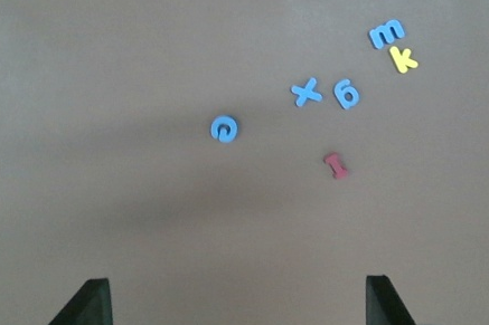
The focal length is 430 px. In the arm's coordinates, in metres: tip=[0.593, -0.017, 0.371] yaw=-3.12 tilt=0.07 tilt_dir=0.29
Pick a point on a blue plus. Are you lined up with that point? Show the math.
Blue plus: at (306, 93)
Going straight down, the gripper lands at: (276, 133)
Error right in the picture ≈ 0.035 m
Error up in the picture ≈ 0.049 m
Picture right, in the arm's axes = (cos(yaw), sin(yaw)) = (cos(-3.12), sin(-3.12)) = (-1.000, -0.022)
Picture up, in the arm's axes = (-sin(yaw), cos(yaw)) = (0.022, -1.000)
Move = error right × picture right + error up × picture up = 0.035 × (-1.000, -0.022) + 0.049 × (0.022, -1.000) = (-0.034, -0.050) m
New position = tip + move = (0.593, -0.017) + (-0.034, -0.050) = (0.559, -0.067) m
Distance to move = √((-0.034)² + (-0.050)²) = 0.060 m
Lined up (within 0.02 m)? 0.060 ≥ 0.02, so no
